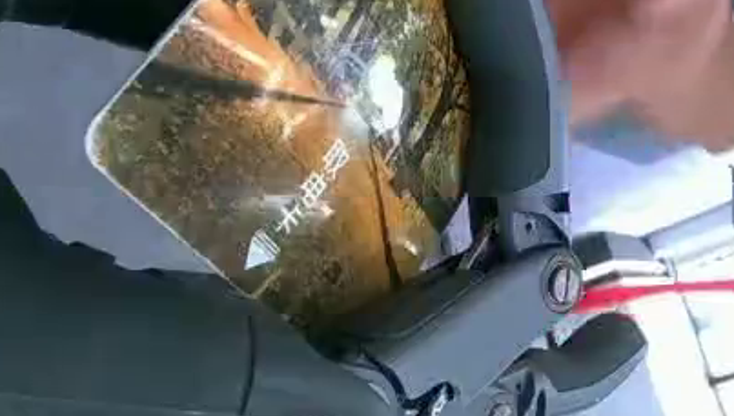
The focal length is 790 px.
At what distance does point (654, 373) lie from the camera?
461.7 centimetres

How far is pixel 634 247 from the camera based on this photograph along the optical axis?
16.857ft

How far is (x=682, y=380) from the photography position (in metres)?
4.58

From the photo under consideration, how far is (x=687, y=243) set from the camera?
5043 millimetres

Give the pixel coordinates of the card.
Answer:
(316, 121)

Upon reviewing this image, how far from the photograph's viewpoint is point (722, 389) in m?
4.53

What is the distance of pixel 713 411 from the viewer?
14.788ft

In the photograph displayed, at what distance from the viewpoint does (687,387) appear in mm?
4563
